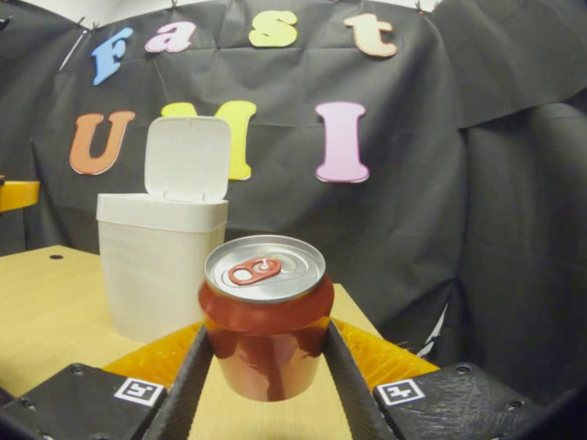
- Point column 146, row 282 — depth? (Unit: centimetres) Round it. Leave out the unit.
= 36
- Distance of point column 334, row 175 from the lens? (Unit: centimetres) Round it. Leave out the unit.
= 81
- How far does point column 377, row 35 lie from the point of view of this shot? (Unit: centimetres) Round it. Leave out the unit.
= 76
